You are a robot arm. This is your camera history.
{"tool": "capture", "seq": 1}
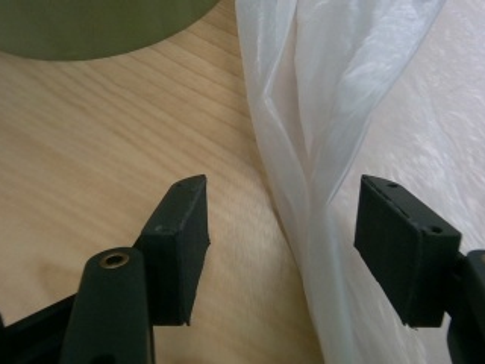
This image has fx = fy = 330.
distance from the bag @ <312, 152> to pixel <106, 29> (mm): 105
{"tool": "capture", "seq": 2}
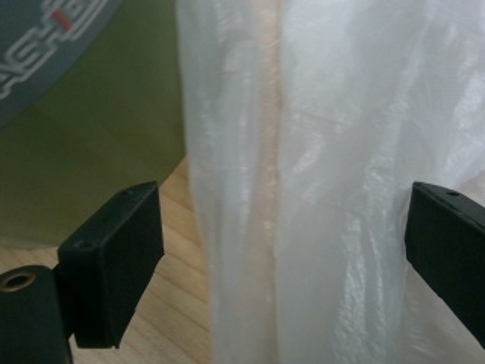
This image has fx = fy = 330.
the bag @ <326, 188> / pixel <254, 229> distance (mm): 29
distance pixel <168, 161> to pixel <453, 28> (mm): 132
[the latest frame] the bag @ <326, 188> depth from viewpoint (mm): 114
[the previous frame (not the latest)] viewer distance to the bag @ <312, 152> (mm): 115
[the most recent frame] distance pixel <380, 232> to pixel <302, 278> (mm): 28
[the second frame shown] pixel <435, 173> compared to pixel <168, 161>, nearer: pixel <435, 173>
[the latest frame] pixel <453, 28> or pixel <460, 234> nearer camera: pixel <460, 234>
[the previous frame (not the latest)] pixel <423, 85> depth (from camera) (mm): 148
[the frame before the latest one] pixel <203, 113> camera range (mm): 143
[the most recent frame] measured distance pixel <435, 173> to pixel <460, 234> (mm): 38
